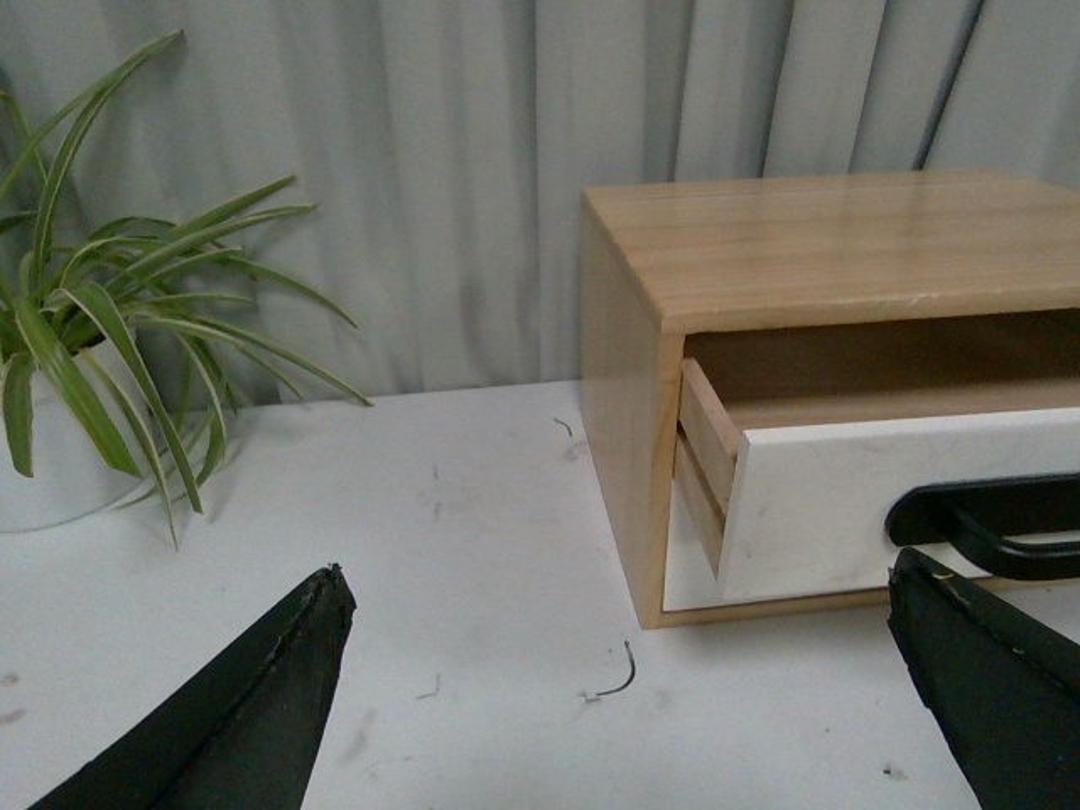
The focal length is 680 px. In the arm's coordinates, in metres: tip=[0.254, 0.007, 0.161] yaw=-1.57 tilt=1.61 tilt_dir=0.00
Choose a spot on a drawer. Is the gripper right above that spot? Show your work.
Drawer: at (844, 508)
Spot straight below the gripper: below the image
Error right in the image ≈ 0.108 m
Error up in the image ≈ 0.125 m
Image right, in the arm's axes = (cos(yaw), sin(yaw)) = (cos(-1.57), sin(-1.57)) = (0.001, -1.000)
Image up, in the arm's axes = (-sin(yaw), cos(yaw)) = (1.000, 0.001)
Move = error right * image right + error up * image up = 0.108 * (0.001, -1.000) + 0.125 * (1.000, 0.001) = (0.125, -0.108) m
New position = tip + move = (0.254, 0.007) + (0.125, -0.108) = (0.379, -0.101) m
Distance to move = sqrt(0.125^2 + (-0.108)^2) = 0.165 m
Lined up (within 0.02 m)? 0.165 >= 0.02, so no
